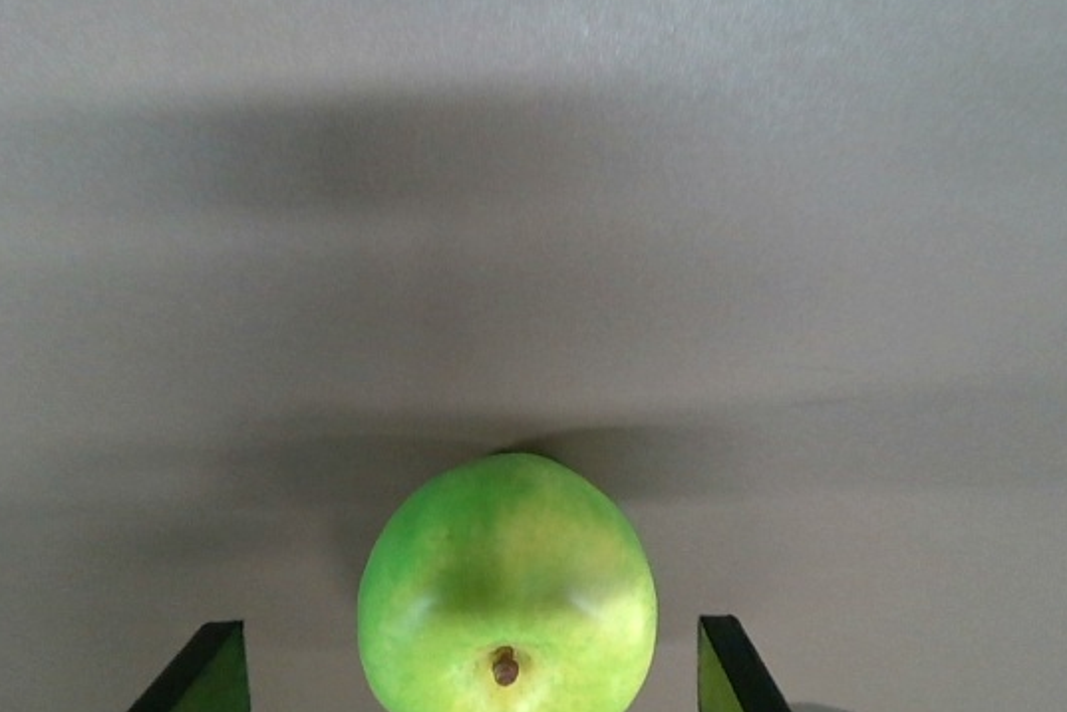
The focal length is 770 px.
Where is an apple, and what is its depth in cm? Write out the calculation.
Location: (505, 609)
Opposite edges: (383, 528), (635, 695)
Span in the image = sqrt((635 - 383)^2 + (695 - 528)^2) = 302 px
True span ≈ 7.7 cm
Depth = focal length * true span / span in the image = 770 * 7.7 / 302 = 19.6 cm
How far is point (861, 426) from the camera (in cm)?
23.3
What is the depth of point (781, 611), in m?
0.257
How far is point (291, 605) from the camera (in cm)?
26.3
